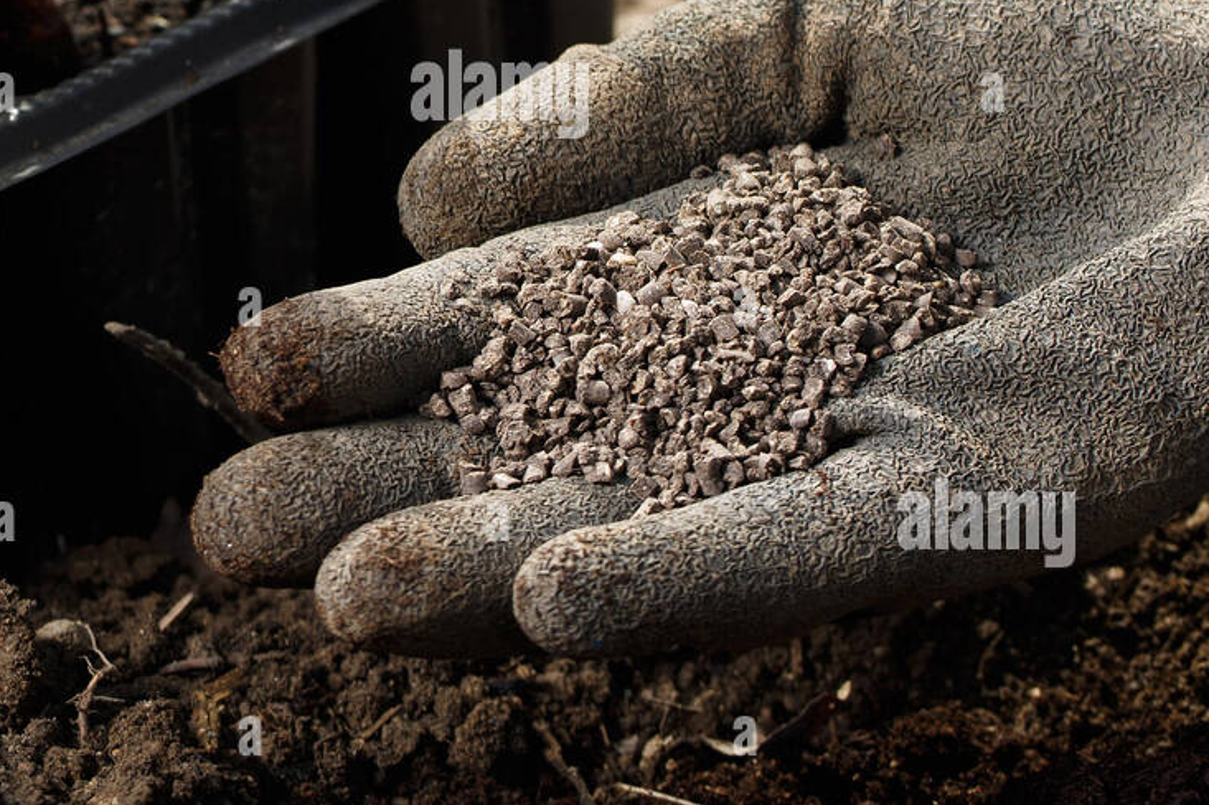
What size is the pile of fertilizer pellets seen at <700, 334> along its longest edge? I'd put the pile of fertilizer pellets seen at <700, 334> at 0.084 meters.
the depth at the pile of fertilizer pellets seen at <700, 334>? 0.480 meters.
